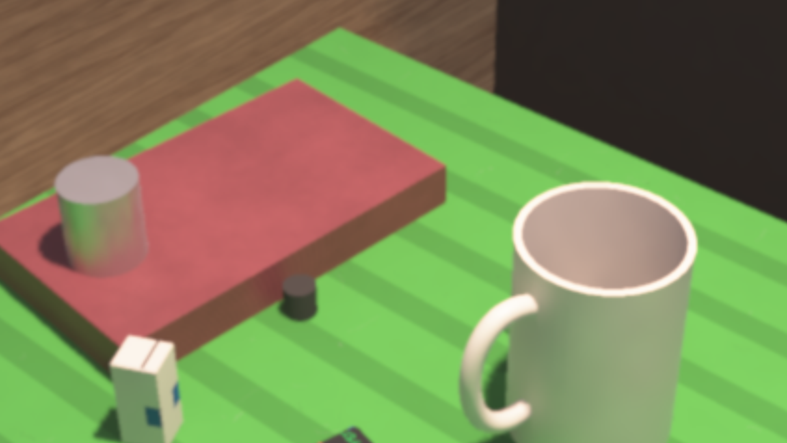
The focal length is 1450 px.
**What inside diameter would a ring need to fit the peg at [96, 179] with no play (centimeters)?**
4.1 cm

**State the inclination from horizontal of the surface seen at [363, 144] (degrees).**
0 degrees

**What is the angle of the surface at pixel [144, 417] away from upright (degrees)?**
0 degrees

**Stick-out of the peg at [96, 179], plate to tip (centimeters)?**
4.7 cm

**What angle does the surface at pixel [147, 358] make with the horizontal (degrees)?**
1 degree

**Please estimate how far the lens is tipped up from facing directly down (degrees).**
53 degrees

